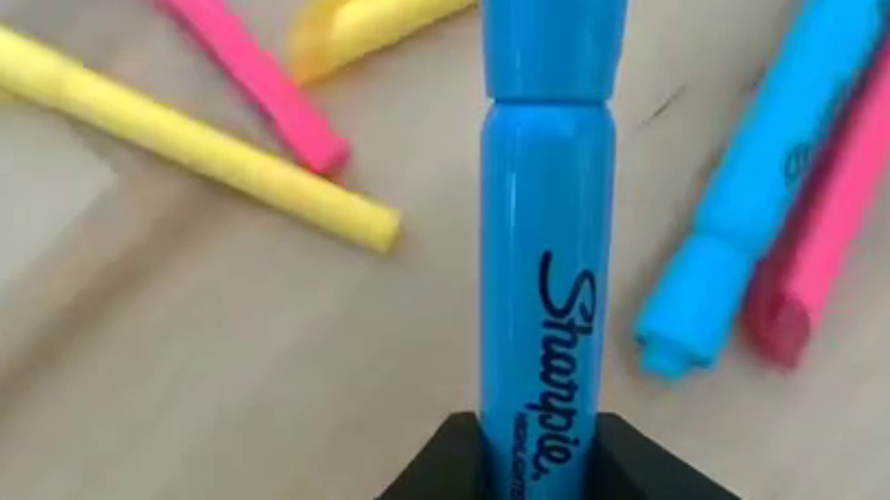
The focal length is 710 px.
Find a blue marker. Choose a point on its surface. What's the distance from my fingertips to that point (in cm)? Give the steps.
Where the fingertips would meet: at (540, 452), depth: about 11.0 cm
Blue marker: at (772, 178), depth: about 14.5 cm
Forward = object depth - fingertip depth = 14.5 - 11.0 = 3.5 cm
Right of the fingertips: about 5.1 cm
Down from the fingertips: about -5.0 cm
Straight-line distance = sqrt(forward^2 + right^2 + down^2) = sqrt(3.5^2 + 5.1^2 + (-5.0)^2) = 8.0 cm
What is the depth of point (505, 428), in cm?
9.4
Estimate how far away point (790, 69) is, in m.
0.149
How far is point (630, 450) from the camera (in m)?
0.090
